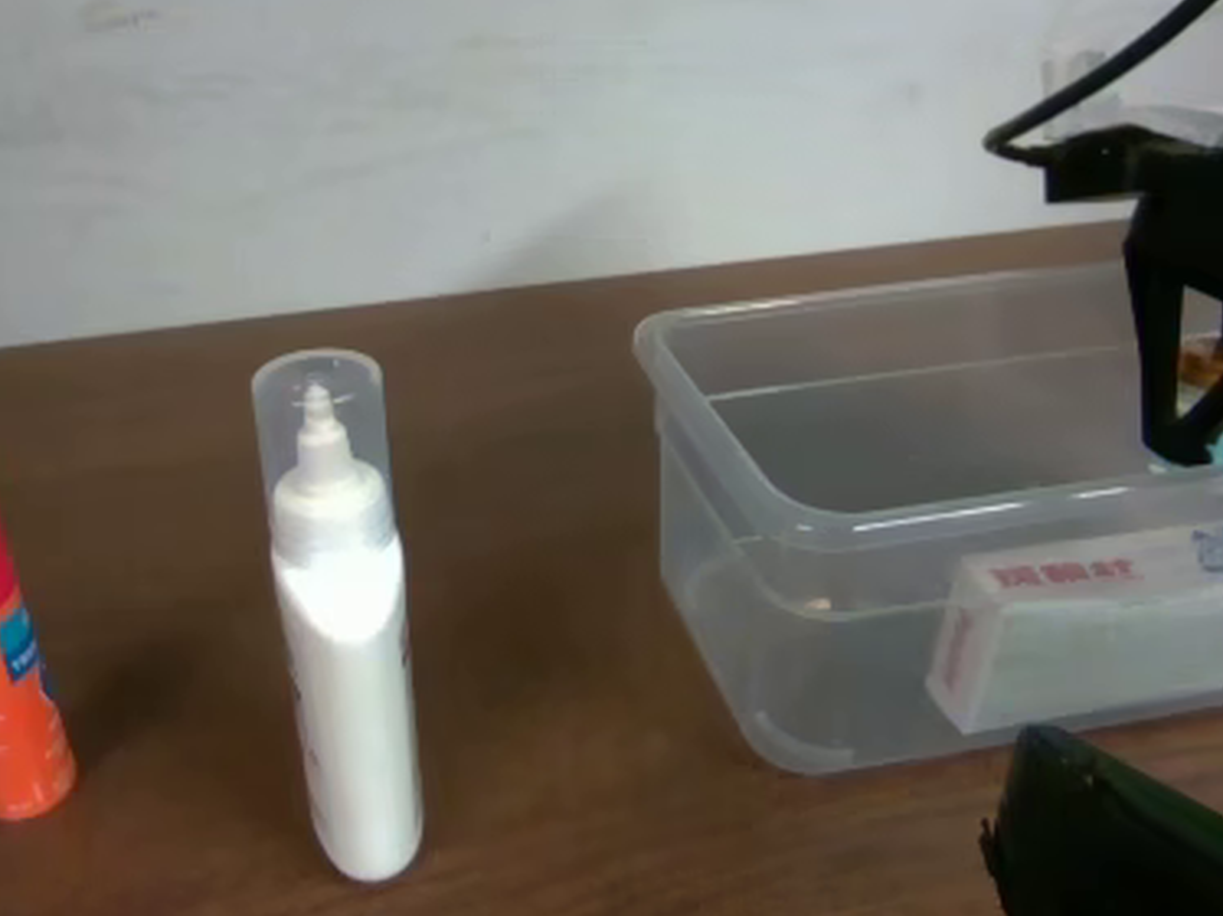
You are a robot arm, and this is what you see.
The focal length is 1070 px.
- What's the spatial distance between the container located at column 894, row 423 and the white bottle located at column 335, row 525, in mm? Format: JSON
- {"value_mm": 245}
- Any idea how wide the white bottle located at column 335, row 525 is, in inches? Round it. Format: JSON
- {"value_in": 1}
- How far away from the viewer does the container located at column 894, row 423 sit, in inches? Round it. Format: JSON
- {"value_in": 16}
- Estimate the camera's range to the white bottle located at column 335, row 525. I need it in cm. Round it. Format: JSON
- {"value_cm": 24}
